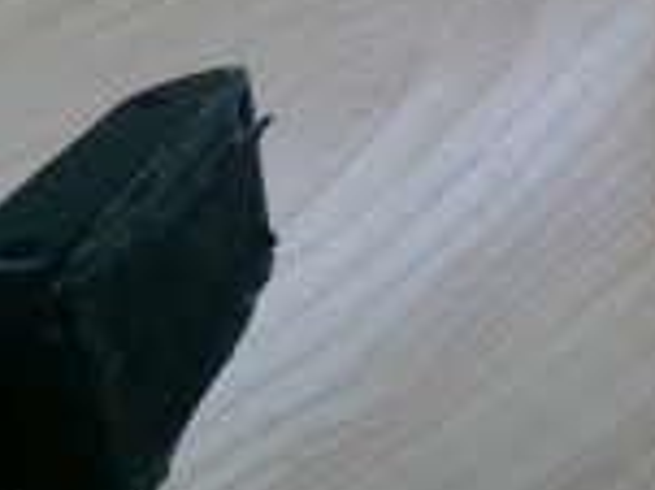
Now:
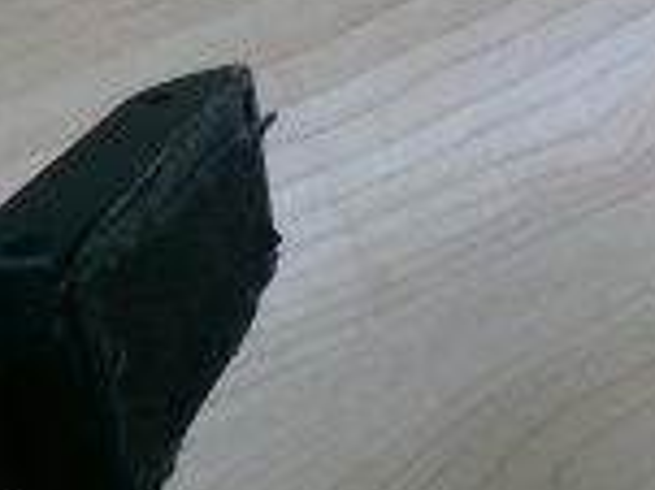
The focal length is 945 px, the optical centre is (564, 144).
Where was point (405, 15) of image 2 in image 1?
hidden
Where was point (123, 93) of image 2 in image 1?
out of view
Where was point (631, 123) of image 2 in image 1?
[392, 363]
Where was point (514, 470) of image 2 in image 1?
out of view
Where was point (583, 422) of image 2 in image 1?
out of view
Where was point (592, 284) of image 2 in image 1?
out of view
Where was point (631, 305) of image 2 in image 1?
out of view
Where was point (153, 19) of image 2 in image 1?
out of view
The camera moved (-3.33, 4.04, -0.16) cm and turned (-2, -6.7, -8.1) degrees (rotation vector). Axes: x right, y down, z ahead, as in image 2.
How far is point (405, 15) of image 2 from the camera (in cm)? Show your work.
In image 1: hidden, so can't triangulate
Estimated depth ≈ 22.1 cm
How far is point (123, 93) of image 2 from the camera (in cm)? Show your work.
In image 1: out of view, so can't triangulate
Estimated depth ≈ 20.8 cm
